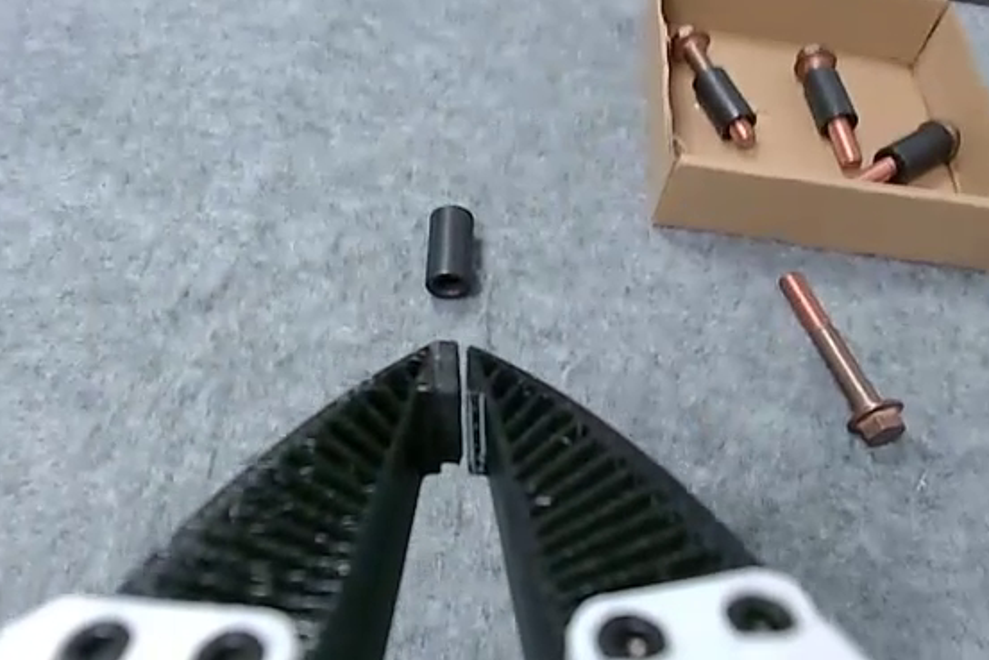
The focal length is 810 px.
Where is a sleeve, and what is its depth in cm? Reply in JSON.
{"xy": [449, 249], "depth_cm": 31.4}
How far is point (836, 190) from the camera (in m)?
0.32
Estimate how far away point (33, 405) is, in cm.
29.0
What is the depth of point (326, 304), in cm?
32.2
